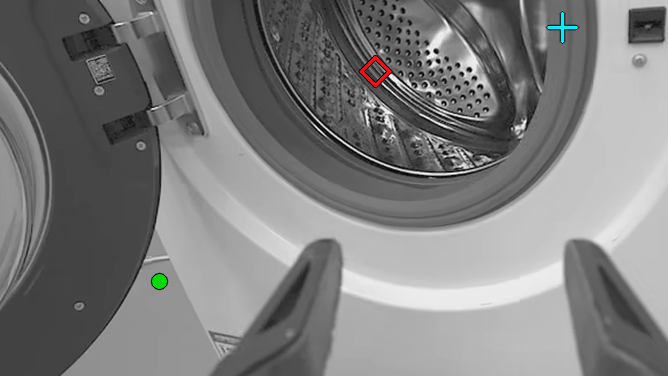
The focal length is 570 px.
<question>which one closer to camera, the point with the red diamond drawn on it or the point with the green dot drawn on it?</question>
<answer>the point with the red diamond drawn on it</answer>
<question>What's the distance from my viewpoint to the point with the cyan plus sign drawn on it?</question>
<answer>around 36.5 centimetres</answer>
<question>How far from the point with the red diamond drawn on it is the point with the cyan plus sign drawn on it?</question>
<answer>around 53.4 centimetres</answer>
